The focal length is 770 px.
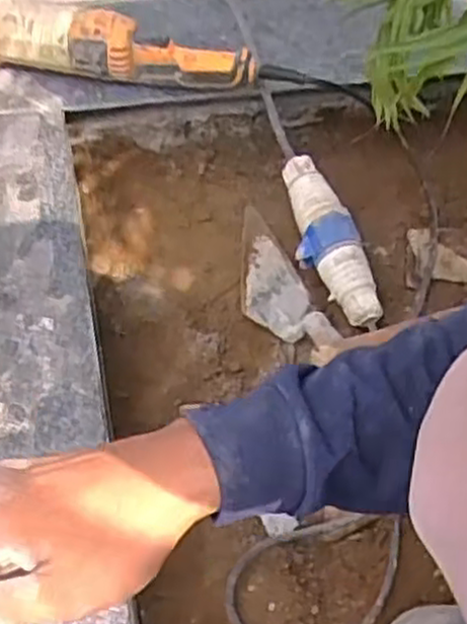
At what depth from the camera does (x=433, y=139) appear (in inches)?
37.55

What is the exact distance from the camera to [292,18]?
1020 mm

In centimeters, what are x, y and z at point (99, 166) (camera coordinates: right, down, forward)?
(-16.3, -17.2, 97.1)

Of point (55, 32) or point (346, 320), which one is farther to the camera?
point (55, 32)

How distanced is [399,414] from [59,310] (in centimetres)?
41.2

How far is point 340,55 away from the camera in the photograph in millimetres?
993

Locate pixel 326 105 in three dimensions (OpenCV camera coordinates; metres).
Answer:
(0.110, -0.240, 0.970)

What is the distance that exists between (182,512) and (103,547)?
3.6 cm

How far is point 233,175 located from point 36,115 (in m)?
0.229

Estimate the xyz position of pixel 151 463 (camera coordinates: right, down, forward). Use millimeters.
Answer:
(-35, 65, 322)

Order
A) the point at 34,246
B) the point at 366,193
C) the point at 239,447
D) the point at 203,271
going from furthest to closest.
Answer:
1. the point at 366,193
2. the point at 203,271
3. the point at 34,246
4. the point at 239,447

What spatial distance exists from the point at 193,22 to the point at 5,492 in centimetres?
82.9

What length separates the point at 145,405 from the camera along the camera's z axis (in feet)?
2.387

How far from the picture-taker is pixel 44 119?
0.880 m

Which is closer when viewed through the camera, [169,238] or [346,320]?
[346,320]

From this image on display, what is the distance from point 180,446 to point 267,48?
737 millimetres

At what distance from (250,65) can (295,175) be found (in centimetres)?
12.4

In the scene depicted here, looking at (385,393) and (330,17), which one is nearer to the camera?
(385,393)

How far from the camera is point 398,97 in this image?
0.790 m

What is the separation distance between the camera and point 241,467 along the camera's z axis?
321 mm

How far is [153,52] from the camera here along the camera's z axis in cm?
88.6

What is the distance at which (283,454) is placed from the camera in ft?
1.068

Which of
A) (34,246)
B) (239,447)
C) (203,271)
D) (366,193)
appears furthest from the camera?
(366,193)
